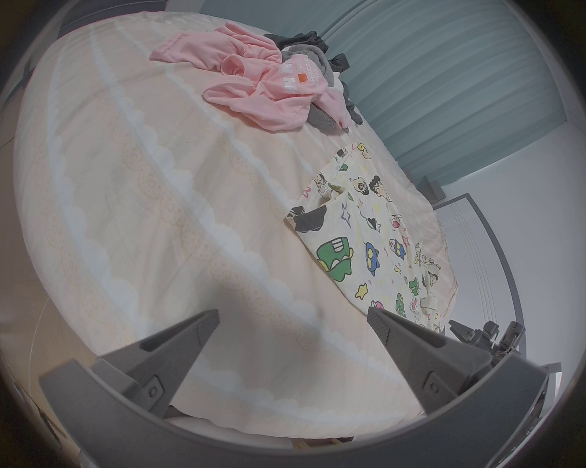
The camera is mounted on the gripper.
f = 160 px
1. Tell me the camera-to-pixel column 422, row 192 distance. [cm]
121.4
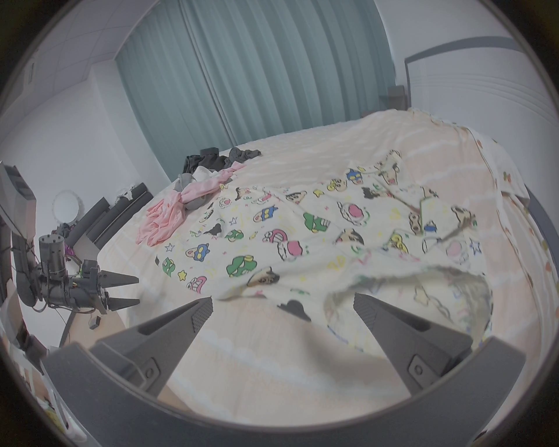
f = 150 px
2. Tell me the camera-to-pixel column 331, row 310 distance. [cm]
13.1
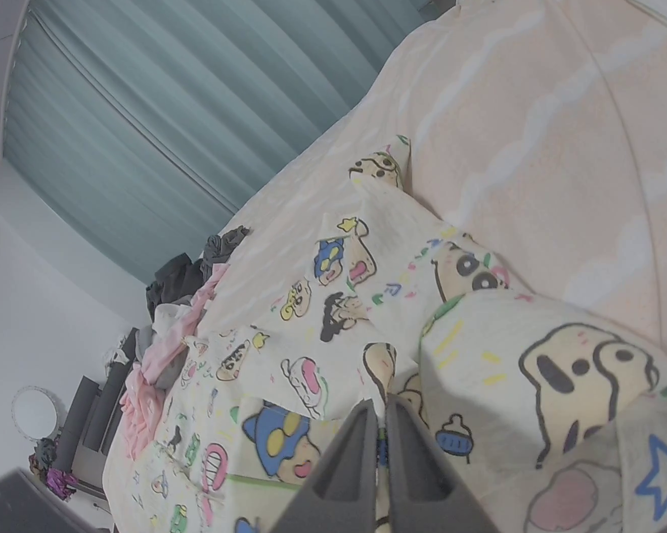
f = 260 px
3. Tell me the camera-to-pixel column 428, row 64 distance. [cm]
18.9
